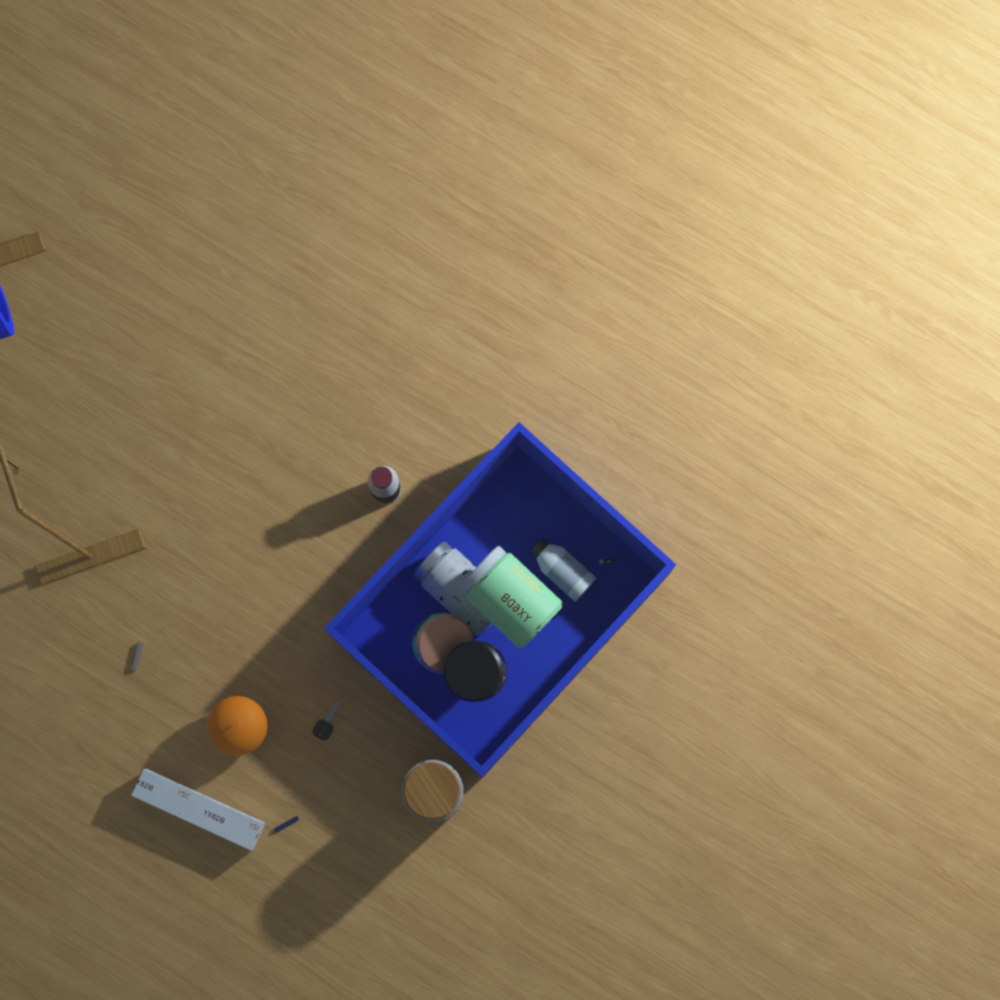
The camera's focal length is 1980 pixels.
Measured along its longest side, the jar at (510, 597) is about 0.12 m.
A gripper closing on the jar at (510, 597) needs an opening of about 0.09 m.
A grasp on the can at (475, 671) requires a jaw opening of about 0.09 m.
Relative to the camera, the jar at (510, 597) sits at a depth of 2.73 m.
